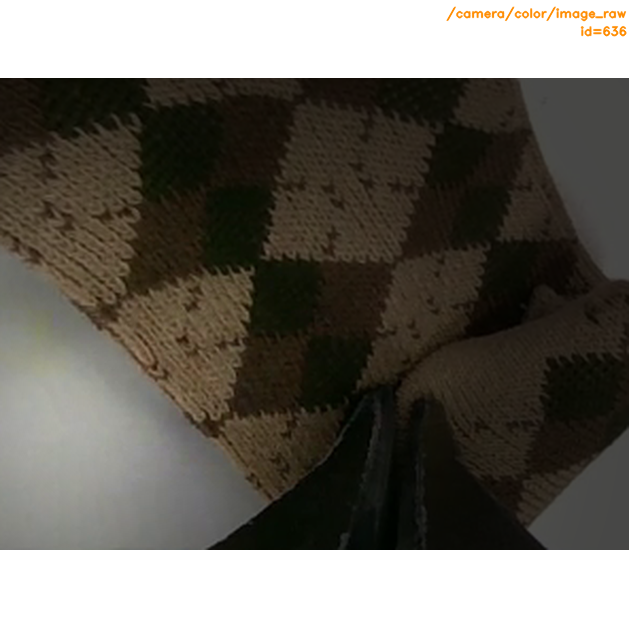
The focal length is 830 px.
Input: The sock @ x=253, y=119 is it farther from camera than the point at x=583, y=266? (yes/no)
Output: no
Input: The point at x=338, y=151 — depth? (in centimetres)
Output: Looks like 12.7 centimetres.
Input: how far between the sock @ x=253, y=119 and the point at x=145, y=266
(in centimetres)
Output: roughly 2.5 centimetres
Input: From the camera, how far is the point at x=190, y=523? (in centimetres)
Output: The point at x=190, y=523 sits about 14.6 centimetres away.
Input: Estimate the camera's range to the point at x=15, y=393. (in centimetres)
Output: 12.7 centimetres, roughly.
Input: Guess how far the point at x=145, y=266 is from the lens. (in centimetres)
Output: Its depth is about 11.9 centimetres.
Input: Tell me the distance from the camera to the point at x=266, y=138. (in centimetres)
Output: The depth is 12.2 centimetres.
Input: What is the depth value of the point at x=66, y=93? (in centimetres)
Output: I'd say 10.7 centimetres.
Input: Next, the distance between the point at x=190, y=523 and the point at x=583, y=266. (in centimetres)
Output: It's about 8.9 centimetres.
